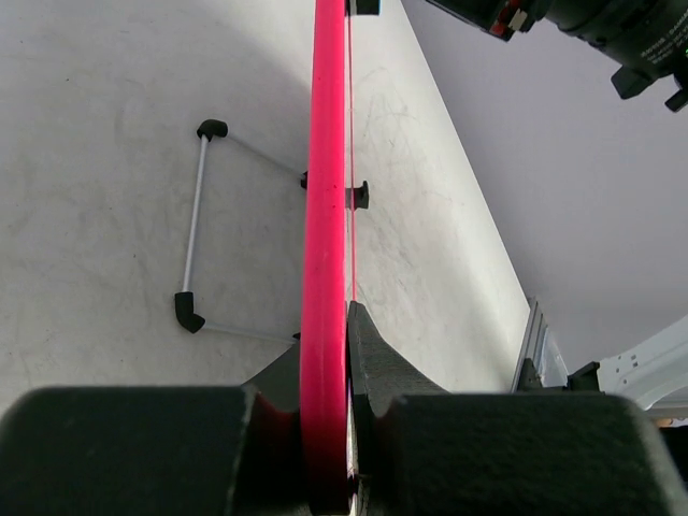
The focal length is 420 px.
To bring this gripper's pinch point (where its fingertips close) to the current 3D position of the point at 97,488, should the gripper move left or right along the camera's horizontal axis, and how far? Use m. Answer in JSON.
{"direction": "left", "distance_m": 0.016}

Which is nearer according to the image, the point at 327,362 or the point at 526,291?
the point at 327,362

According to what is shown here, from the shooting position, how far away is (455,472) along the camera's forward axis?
30 mm

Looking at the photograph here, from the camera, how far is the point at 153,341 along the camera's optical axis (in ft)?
0.79

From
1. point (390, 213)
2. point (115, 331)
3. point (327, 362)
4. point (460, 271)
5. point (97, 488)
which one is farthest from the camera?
point (460, 271)

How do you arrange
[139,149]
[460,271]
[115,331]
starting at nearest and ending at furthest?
1. [115,331]
2. [139,149]
3. [460,271]

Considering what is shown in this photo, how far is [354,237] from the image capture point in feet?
1.37

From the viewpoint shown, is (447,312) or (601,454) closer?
(601,454)

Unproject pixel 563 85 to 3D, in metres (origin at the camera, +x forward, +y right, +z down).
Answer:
(0.726, 0.380, -0.312)

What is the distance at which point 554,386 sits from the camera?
0.85 m

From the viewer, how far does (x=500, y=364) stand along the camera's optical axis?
65.5 cm

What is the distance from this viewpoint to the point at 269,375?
0.278 feet

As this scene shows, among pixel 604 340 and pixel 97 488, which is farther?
pixel 604 340

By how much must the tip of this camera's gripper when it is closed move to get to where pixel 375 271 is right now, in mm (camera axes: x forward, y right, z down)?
(290, 33, -10)

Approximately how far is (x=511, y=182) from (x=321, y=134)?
0.83m

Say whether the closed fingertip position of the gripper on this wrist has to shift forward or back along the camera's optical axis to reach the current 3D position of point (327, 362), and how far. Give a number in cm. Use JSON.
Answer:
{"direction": "back", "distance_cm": 8.1}

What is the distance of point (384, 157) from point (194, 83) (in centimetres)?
26.5

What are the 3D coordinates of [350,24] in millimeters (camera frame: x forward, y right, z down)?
(565, 7, -325)

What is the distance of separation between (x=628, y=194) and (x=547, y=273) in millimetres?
211

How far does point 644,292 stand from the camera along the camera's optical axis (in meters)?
0.80

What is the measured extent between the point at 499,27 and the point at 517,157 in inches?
24.80

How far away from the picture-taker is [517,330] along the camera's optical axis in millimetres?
765

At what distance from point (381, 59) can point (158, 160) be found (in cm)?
43.8

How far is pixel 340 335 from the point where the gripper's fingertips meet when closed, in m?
0.08

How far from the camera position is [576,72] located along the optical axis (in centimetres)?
71.1

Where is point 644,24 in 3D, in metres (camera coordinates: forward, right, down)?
(0.235, 0.168, -0.135)

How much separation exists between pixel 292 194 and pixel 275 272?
0.260 feet
